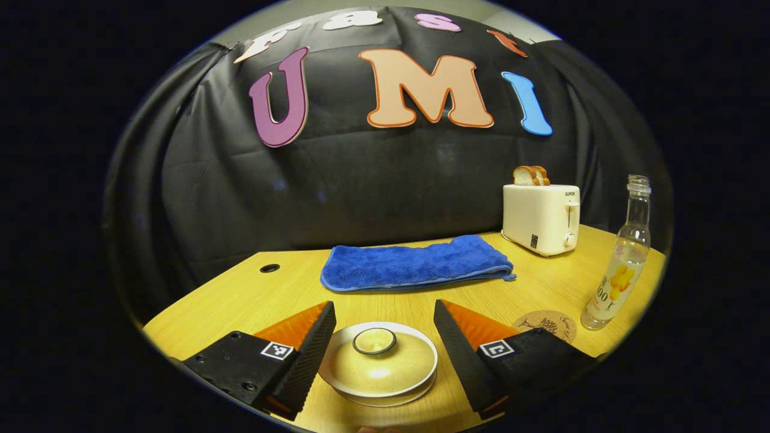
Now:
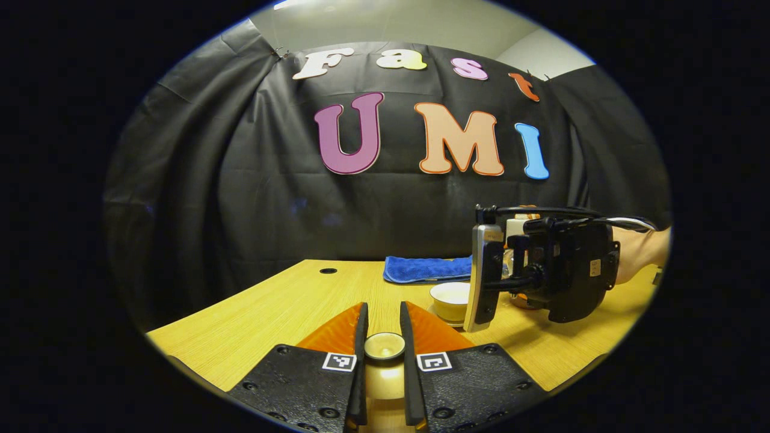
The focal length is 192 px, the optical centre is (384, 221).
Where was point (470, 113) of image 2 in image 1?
[438, 57]
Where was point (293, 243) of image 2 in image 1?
[240, 235]
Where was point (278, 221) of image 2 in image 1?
[222, 213]
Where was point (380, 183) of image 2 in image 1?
[321, 149]
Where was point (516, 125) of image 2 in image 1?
[503, 73]
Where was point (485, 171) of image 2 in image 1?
[467, 121]
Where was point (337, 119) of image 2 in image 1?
[267, 88]
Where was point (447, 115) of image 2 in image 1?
[405, 59]
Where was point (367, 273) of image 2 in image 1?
[311, 270]
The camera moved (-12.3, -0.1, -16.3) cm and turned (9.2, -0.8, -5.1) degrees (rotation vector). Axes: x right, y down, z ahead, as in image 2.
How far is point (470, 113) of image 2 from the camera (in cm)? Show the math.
In image 1: (438, 57)
Lens distortion: too large to triangulate
Depth by eye ≈ 59.4 cm
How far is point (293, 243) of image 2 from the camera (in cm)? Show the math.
In image 1: (240, 235)
Lens distortion: too large to triangulate
Depth by eye ≈ 65.0 cm
